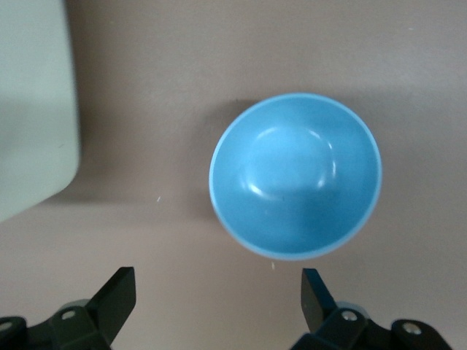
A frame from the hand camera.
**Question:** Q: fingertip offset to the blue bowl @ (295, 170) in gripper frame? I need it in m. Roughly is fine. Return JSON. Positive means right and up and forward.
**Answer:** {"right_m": 0.07, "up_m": 0.06, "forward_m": 0.10}

